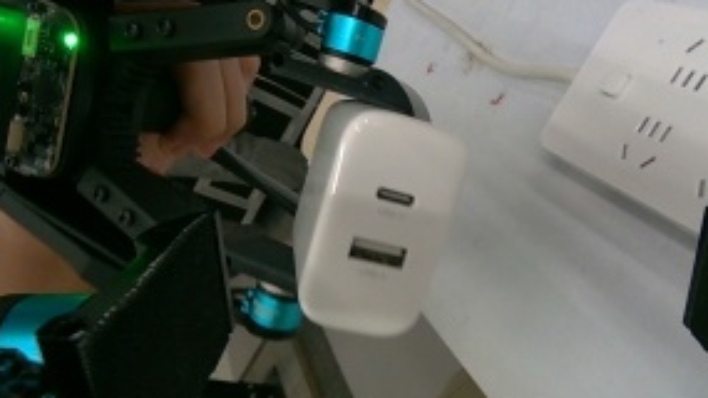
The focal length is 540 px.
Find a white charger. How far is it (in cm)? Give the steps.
Pixel: (381, 192)
Edge pixels: (341, 328), (402, 116)
Span in pixels = sqrt((402 - 341)**2 + (328 - 116)**2) = 221 px
True span ~ 4.8 cm
Depth = focal length * true span / span in pixels = 540 * 4.8 / 221 = 11.7 cm
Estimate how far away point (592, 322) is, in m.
0.268
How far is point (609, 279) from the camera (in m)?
0.267
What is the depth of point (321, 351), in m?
1.709
